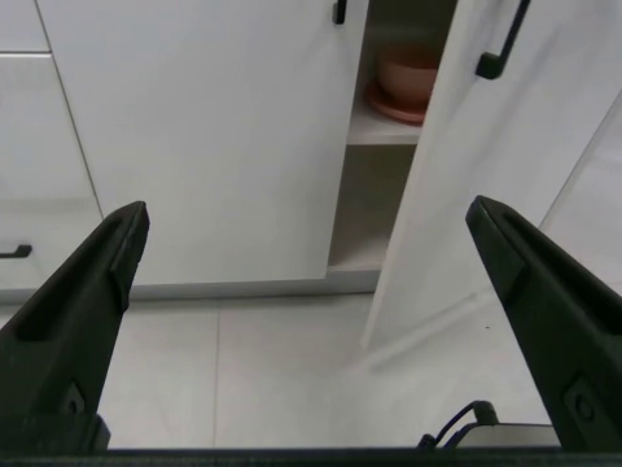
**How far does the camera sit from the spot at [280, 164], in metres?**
Close to 0.655 m.

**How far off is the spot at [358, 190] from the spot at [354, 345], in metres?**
I get 0.356 m.

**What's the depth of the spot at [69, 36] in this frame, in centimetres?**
About 50.2 cm.

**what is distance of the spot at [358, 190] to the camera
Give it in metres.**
Around 0.999 m.

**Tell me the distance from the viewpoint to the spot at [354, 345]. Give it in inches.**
I'd say 33.5 in.

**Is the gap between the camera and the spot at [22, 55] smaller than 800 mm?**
yep

